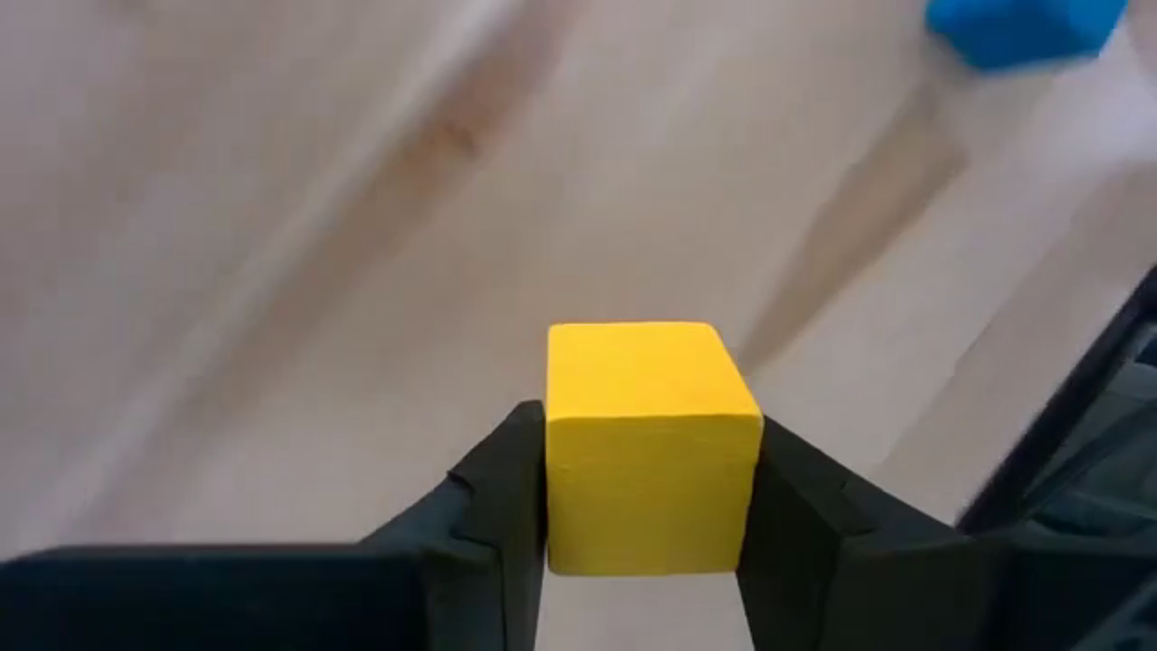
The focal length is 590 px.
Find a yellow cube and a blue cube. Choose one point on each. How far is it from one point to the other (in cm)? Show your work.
Yellow cube: at (651, 443), depth ≈ 8.2 cm
Blue cube: at (1027, 28), depth ≈ 14.1 cm
Gap in the image plane ≈ 13.3 cm
Depth gap = 14.1 − 8.2 = 5.9 cm
Straight-line distance = √(gap in the image plane² + depth gap²) = √(13.3² + 5.9²) = 14.5 cm
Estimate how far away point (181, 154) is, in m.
0.109
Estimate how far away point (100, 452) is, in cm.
11.6
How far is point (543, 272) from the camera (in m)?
0.138
